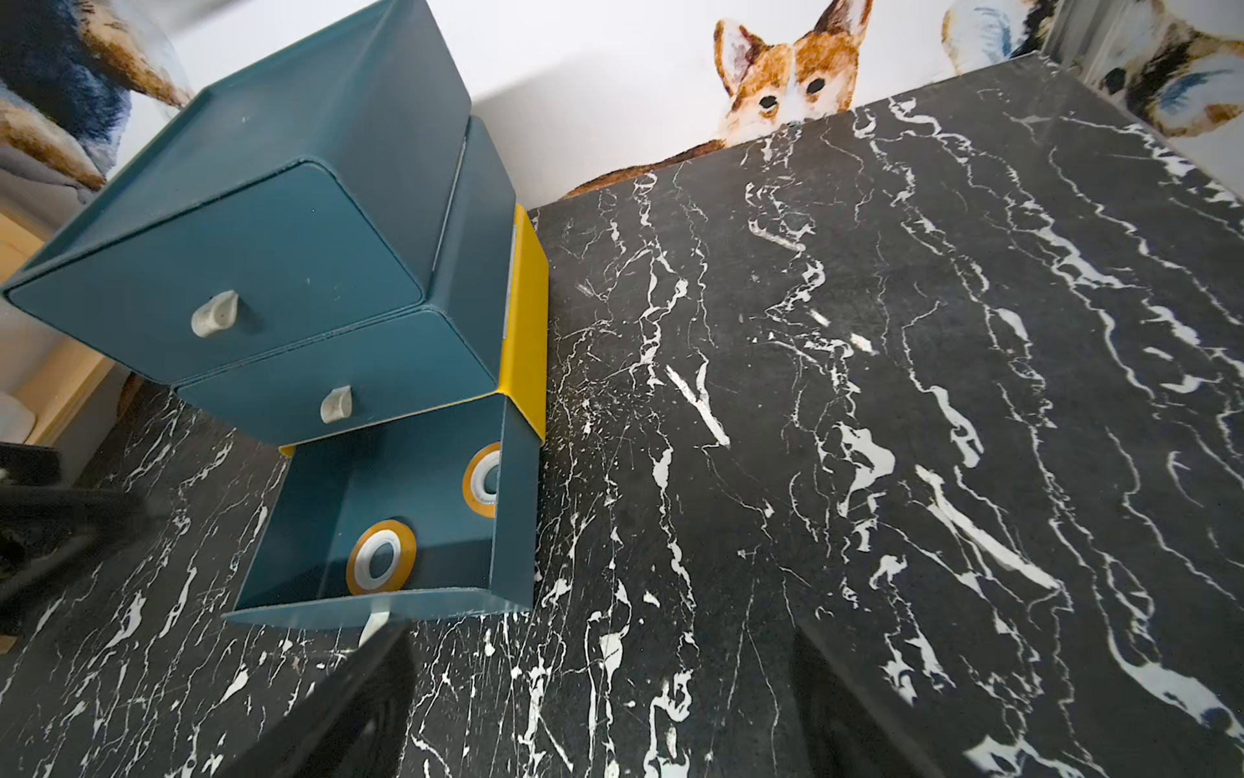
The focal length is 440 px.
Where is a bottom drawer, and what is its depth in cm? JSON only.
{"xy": [395, 471], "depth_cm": 37.2}
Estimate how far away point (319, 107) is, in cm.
19.8
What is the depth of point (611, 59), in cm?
44.0
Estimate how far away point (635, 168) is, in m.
0.520
